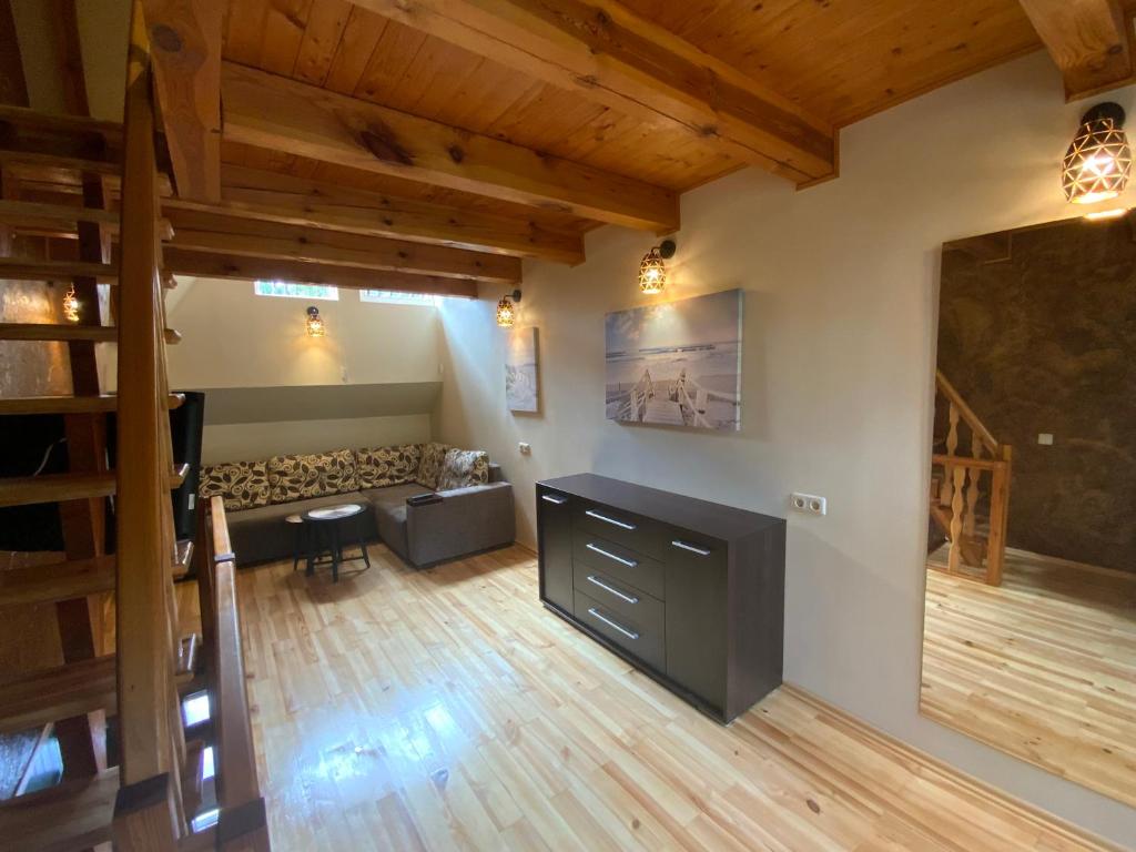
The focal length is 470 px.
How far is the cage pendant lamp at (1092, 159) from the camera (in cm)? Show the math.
Edge pixels: (1097, 102), (1097, 203)
True size ≈ 29.0 cm
Size in the image = 203 − 102 = 101 px
Depth = focal length × true size / size in the image = 470 × 29.0 / 101 = 135.0 cm
